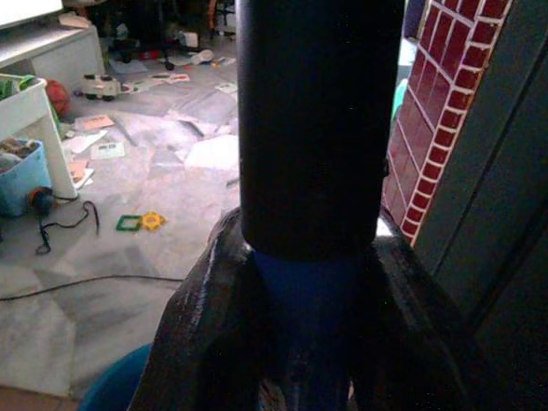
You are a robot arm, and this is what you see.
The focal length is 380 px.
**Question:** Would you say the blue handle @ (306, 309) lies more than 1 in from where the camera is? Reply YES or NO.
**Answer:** YES.

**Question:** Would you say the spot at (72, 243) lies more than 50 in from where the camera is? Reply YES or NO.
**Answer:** NO.

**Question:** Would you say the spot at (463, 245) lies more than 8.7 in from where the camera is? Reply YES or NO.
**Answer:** YES.

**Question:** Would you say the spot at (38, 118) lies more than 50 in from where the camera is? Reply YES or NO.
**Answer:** NO.

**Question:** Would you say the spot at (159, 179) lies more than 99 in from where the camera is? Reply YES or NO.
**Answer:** NO.

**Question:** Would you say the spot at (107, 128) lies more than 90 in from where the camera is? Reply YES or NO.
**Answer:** NO.

